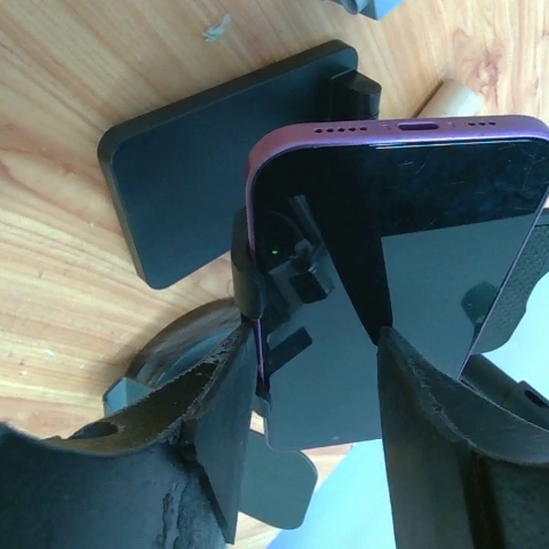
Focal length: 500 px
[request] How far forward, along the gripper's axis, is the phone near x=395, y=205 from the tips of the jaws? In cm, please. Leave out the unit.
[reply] 0.9
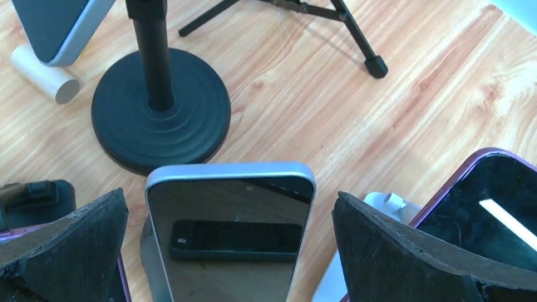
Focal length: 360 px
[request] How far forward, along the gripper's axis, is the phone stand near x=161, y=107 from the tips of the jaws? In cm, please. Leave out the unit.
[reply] 12.2
